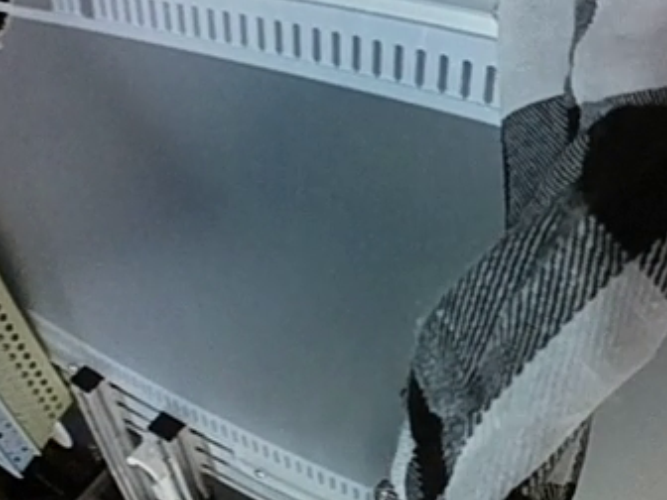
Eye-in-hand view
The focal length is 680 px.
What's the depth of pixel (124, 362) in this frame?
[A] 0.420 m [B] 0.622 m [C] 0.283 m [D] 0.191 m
[B] 0.622 m
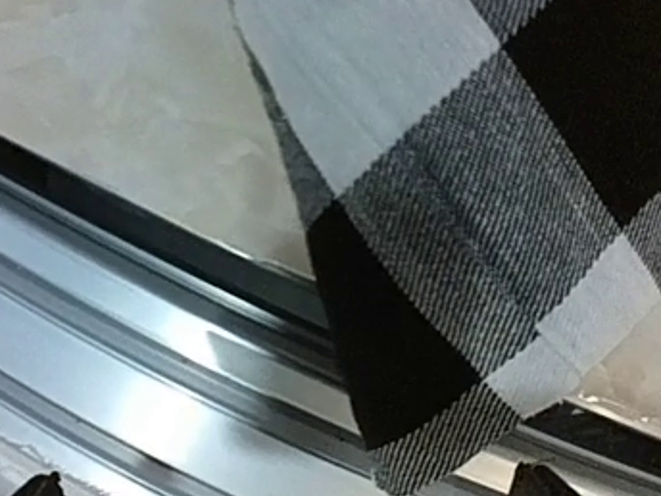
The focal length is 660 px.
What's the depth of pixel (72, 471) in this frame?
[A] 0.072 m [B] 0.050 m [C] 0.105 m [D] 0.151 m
[D] 0.151 m
